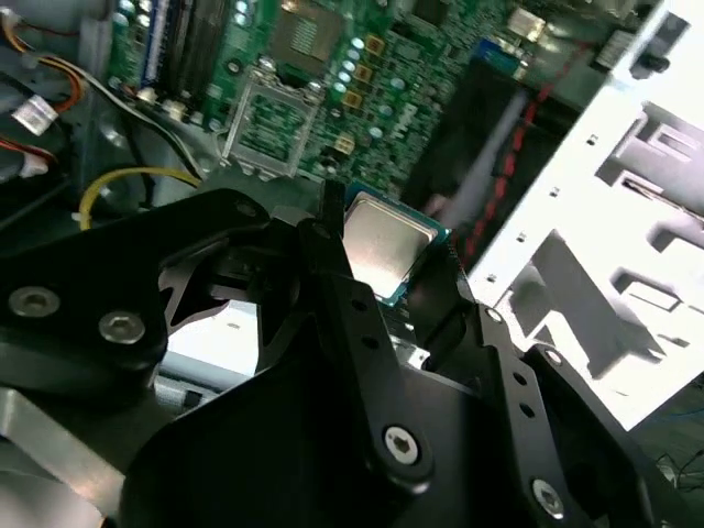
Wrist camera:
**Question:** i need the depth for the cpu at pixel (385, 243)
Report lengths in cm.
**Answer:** 14.7 centimetres.

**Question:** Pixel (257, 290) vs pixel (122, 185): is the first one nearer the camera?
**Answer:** Yes.

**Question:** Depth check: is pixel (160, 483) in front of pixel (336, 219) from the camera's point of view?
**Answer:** Yes.

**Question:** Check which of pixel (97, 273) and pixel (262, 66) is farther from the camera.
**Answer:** Pixel (262, 66).

